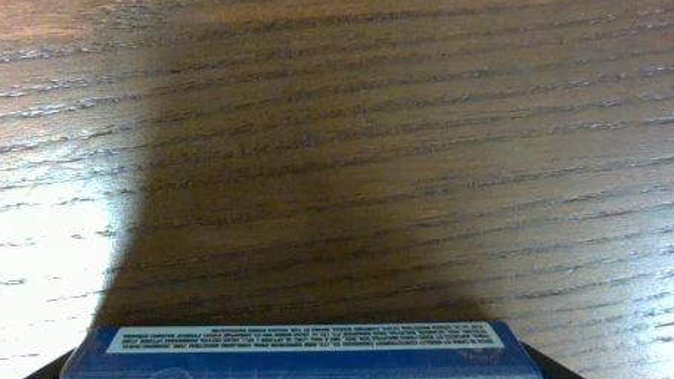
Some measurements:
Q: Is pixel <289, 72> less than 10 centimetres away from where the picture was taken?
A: Yes
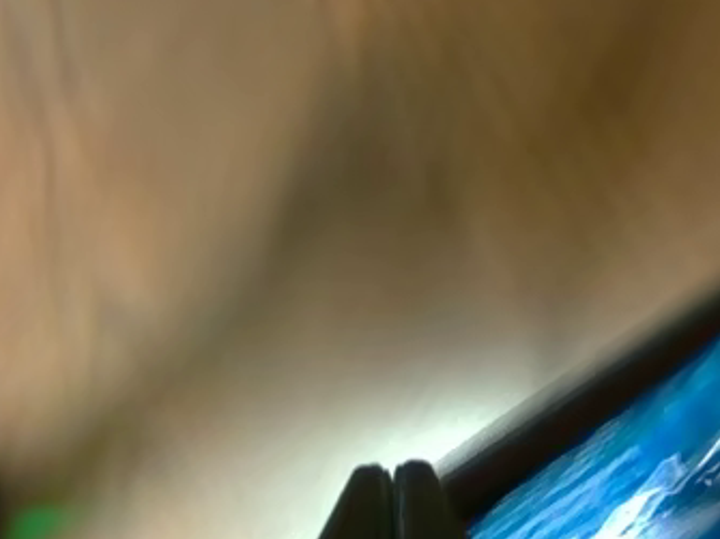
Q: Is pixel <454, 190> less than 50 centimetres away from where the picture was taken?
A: Yes
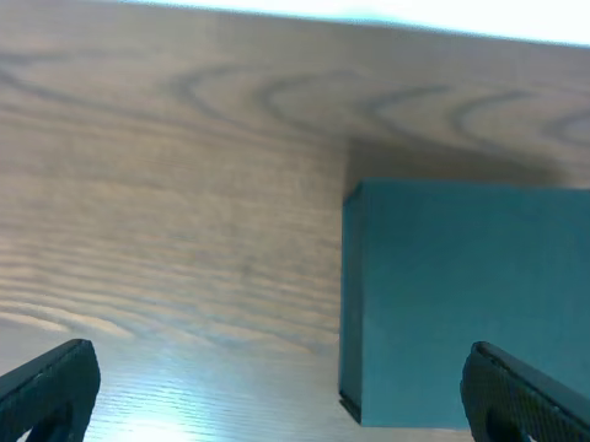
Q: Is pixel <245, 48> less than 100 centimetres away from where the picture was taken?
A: Yes
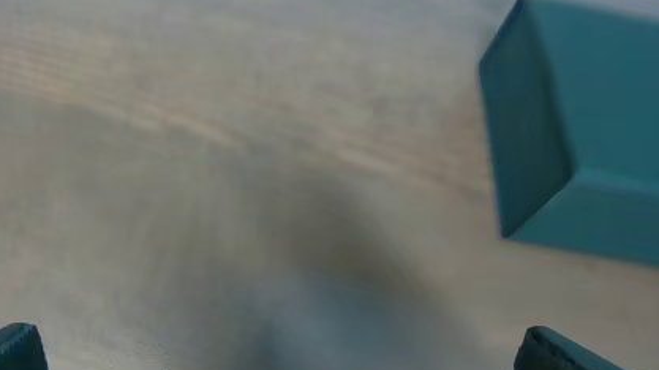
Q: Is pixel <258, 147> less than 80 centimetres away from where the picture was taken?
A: Yes
